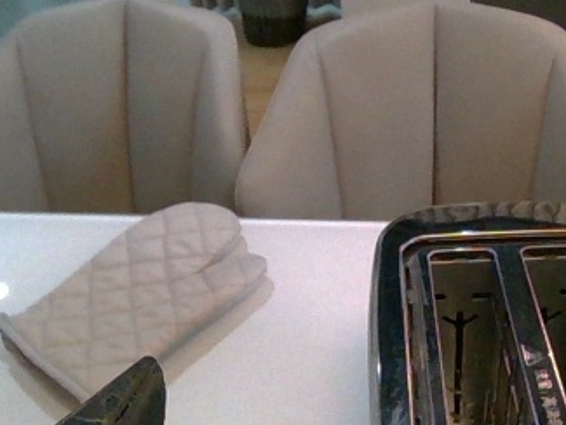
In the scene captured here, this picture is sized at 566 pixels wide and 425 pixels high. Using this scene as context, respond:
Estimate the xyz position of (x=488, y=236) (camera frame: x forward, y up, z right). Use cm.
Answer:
(39.7, -1.4, 12.1)

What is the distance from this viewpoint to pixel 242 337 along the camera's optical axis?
64.1 centimetres

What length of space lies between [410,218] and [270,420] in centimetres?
22.3

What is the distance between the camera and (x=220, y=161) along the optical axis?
917 millimetres

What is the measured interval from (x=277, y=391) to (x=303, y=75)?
441 millimetres

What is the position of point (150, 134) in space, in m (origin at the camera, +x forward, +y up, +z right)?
(1.024, 0.109, -0.183)

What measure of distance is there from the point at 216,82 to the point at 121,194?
0.264 metres

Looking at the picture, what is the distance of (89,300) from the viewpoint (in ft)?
2.145

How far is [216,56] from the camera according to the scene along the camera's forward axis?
0.936m

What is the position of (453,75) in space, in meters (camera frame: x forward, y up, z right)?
(0.873, 0.176, 0.219)

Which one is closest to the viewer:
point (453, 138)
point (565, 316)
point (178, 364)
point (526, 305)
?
point (526, 305)

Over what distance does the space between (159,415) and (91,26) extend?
0.993 metres

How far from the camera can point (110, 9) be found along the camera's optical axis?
3.354ft

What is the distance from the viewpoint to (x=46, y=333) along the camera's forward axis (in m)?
0.611

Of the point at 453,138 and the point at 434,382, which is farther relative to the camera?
the point at 453,138

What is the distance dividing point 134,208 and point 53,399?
52.4 cm

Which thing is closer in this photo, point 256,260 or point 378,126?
point 256,260

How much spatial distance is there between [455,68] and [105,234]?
470mm

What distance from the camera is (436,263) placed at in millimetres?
393

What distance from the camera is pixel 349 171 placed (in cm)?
91.3

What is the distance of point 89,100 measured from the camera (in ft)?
3.405

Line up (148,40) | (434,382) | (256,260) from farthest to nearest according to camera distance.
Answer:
(148,40) > (256,260) > (434,382)
